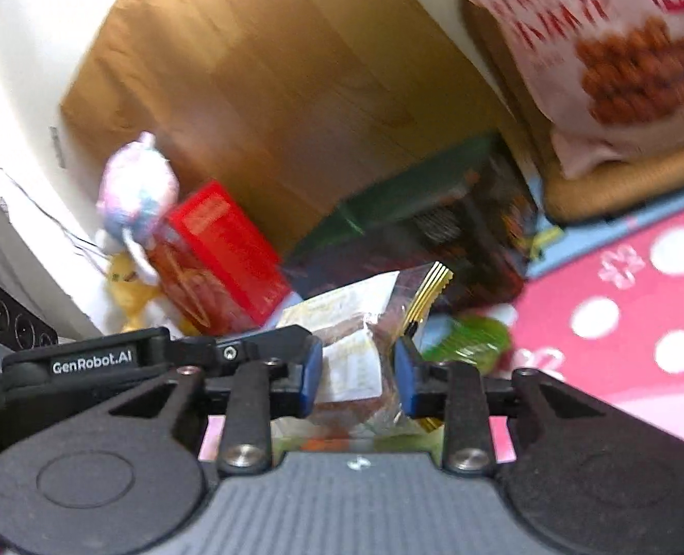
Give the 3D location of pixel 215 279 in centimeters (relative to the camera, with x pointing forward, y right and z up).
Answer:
(48.7, -16.6, -0.4)

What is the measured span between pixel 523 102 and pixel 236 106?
1.147ft

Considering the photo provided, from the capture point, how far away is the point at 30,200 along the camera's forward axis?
71.4 cm

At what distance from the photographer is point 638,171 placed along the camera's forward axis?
8.40 inches

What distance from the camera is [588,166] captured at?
0.273 meters

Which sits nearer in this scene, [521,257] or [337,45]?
[521,257]

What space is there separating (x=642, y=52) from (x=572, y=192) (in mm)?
132

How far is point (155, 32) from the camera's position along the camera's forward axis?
1.379 ft

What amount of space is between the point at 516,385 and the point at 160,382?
3.38 inches

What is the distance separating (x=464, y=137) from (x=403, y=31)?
13.5 centimetres

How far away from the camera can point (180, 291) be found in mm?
557

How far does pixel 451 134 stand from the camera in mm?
394

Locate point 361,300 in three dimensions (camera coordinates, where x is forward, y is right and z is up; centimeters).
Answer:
(15.2, 0.8, -0.9)

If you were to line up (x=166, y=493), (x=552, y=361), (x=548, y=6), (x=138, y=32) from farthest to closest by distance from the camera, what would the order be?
(x=138, y=32), (x=548, y=6), (x=552, y=361), (x=166, y=493)

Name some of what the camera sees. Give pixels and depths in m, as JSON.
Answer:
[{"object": "packet", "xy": [361, 362], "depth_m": 0.132}, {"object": "pastel plush toy", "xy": [136, 187], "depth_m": 0.486}]

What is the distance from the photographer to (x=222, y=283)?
48.7cm

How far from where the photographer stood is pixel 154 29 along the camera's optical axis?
0.417 meters

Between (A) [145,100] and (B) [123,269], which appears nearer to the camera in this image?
(A) [145,100]
